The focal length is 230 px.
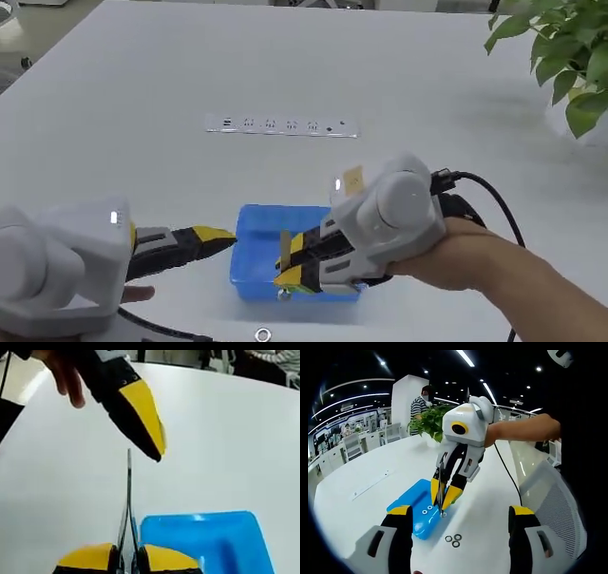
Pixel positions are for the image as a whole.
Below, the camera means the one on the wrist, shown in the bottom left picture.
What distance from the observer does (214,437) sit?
0.403 metres

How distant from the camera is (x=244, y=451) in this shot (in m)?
0.387

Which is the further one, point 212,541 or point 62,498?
point 62,498

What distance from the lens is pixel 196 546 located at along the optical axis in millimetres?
238

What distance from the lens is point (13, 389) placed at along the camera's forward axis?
189.0 centimetres

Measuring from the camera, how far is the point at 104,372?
128 millimetres

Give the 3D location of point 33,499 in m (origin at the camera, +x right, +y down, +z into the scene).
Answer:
(-0.145, 0.050, 0.255)

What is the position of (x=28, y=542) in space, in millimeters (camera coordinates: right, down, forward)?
(-132, 92, 213)

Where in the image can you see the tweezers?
[129,495]

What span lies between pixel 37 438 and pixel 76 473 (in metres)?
0.107

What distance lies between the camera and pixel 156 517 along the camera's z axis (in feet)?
0.673

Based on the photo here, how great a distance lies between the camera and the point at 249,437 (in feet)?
1.384

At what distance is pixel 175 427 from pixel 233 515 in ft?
0.750

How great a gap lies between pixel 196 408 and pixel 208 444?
12.4 centimetres

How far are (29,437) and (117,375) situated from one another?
278mm

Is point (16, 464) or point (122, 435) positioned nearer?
point (16, 464)

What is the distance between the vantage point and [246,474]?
34.4 cm

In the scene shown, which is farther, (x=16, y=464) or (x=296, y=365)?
(x=296, y=365)
